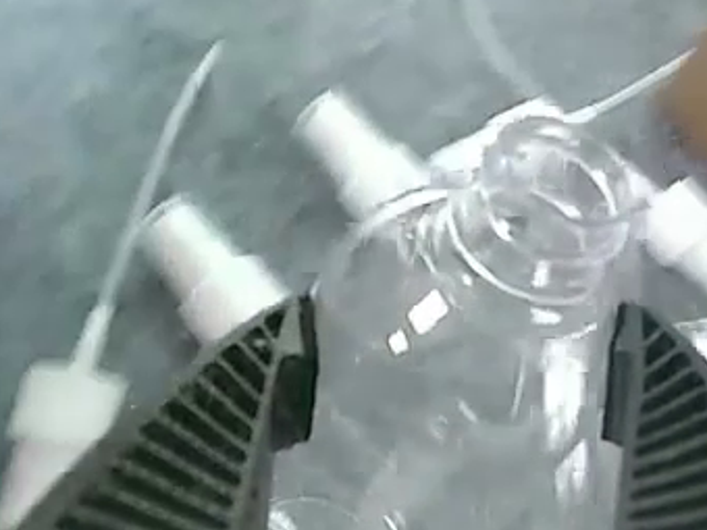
How far is pixel [516, 17] from me, looking through this camera in m? Format: JSON
=> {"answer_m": 0.330}
Need the closer of pixel [102, 92] and pixel [208, 516] to the camera. Format: JSON
=> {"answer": "pixel [208, 516]"}
So how far away from us is pixel [254, 429] in this picture in m? Format: JSON
=> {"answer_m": 0.106}
From the camera, how far is pixel [173, 269] in m? Format: JSON
=> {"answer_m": 0.270}
How far off is pixel [312, 279] from whoever took this picture in m? Format: JSON
=> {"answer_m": 0.285}
